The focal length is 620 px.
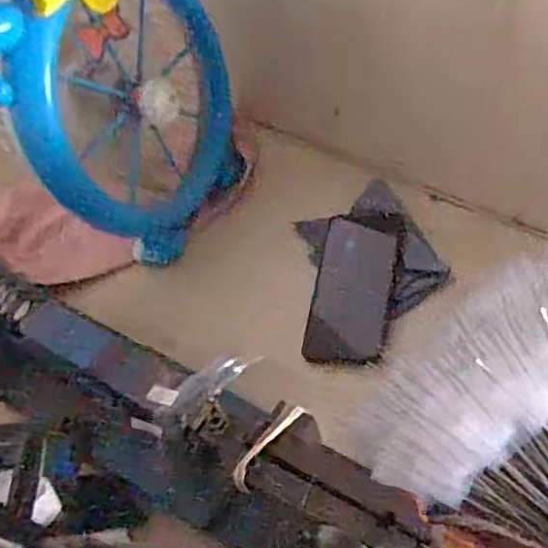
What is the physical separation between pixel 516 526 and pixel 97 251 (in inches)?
19.32

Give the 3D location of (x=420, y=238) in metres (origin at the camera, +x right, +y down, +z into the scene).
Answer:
(0.146, -0.033, 0.609)

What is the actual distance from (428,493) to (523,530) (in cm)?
7.3

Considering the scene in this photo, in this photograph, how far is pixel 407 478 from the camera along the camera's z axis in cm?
39.0

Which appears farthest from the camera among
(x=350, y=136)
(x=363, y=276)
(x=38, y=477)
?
(x=350, y=136)

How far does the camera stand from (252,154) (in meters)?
0.731

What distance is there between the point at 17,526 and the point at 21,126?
0.307 meters

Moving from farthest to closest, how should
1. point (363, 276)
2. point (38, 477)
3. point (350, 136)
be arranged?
1. point (350, 136)
2. point (363, 276)
3. point (38, 477)

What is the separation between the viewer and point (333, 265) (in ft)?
2.012

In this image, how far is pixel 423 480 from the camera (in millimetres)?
386

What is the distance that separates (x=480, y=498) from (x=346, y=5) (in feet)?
1.670

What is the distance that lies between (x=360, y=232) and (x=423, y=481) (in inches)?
11.71

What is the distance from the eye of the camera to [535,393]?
34.8 centimetres

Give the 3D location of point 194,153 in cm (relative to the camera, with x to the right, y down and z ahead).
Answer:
(-7.3, -11.6, 69.4)

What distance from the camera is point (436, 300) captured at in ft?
1.814

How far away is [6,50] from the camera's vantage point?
1.788 ft

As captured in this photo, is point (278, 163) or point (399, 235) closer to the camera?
point (399, 235)

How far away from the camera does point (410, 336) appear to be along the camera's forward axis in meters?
0.540

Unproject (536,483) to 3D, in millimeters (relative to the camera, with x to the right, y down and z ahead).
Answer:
(174, 138, 370)

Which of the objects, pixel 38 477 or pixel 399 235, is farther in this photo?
pixel 399 235

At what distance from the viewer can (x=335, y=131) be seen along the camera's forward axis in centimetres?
72.6

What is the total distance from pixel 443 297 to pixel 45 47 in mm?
365
